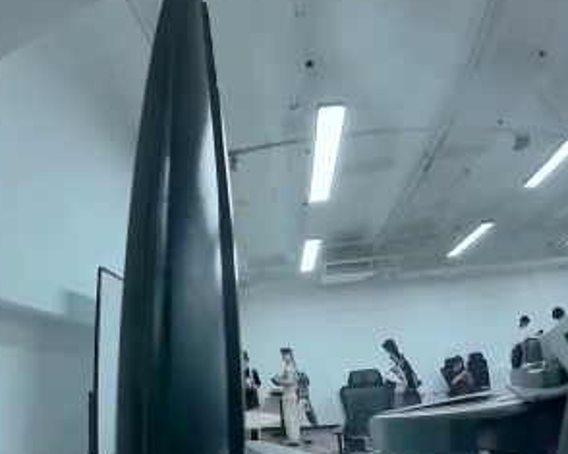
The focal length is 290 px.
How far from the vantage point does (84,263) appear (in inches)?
48.08

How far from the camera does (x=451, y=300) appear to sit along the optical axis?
591.9cm

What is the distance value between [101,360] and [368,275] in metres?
5.498

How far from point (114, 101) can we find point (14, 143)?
1.203 metres

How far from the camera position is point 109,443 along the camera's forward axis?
849 mm

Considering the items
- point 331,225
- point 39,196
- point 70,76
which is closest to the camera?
point 39,196

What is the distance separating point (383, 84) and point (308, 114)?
2.538ft

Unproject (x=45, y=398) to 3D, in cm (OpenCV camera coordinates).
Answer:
(-102.8, 72.9, 84.2)

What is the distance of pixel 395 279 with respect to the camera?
6.069 meters

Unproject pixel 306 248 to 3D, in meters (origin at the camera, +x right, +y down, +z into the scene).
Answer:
(0.331, 0.307, 4.467)

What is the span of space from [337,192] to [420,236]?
255.3 centimetres

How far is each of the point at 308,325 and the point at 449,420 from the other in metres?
5.628

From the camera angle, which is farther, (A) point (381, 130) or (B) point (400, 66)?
(A) point (381, 130)

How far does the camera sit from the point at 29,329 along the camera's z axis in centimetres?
88.4

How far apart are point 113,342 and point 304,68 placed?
2.547 meters

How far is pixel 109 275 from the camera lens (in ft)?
3.945

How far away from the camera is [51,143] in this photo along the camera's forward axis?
112.8 centimetres

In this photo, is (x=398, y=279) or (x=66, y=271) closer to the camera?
(x=66, y=271)

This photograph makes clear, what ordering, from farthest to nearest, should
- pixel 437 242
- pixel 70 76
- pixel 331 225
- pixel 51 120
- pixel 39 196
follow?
pixel 437 242 → pixel 331 225 → pixel 70 76 → pixel 51 120 → pixel 39 196

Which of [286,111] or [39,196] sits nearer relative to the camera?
[39,196]

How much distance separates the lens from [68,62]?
4.542 feet

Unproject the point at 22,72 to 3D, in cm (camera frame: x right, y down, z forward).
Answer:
(-108.5, -80.0, 97.0)

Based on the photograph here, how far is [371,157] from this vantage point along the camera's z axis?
378.2 cm
